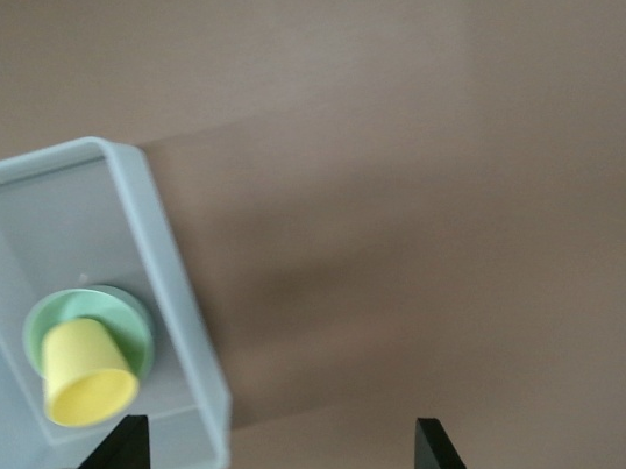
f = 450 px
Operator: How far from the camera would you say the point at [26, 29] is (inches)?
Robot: around 16.7 inches
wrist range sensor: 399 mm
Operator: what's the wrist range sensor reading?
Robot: The wrist range sensor reads 399 mm.
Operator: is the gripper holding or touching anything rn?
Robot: No, nothing between the fingers.
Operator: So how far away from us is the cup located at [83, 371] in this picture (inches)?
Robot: around 15.3 inches
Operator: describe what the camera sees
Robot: A yellow cup lies on a green bowl-like dish inside a pale blue-grey bin on a plain brown surface, with two dark gripper fingertips at the bottom edge.
